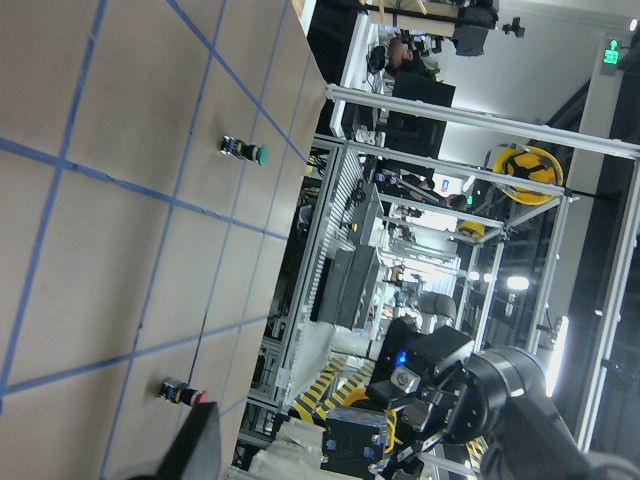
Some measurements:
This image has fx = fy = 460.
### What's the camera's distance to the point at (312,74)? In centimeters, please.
123.0 cm

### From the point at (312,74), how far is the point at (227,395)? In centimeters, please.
87.5 cm

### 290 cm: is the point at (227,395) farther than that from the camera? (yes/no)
no

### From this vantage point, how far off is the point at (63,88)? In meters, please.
0.459 m

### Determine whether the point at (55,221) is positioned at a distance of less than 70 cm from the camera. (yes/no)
yes

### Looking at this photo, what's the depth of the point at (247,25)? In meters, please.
0.802 m

